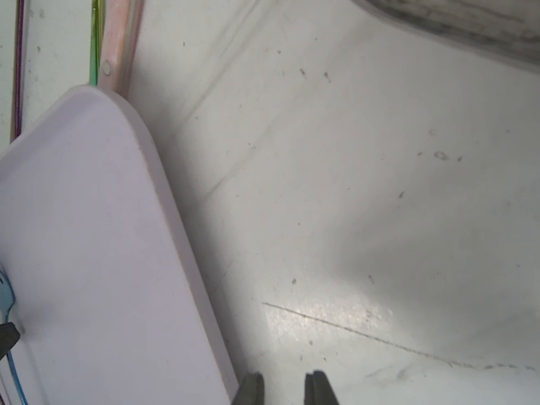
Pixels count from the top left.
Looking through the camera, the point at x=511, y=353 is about 95mm away.
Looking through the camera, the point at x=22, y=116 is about 215mm away.
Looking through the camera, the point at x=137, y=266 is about 173mm away.
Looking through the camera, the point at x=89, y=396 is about 226mm away.
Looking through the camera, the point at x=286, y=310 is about 135mm away.
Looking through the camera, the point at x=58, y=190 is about 197mm away.
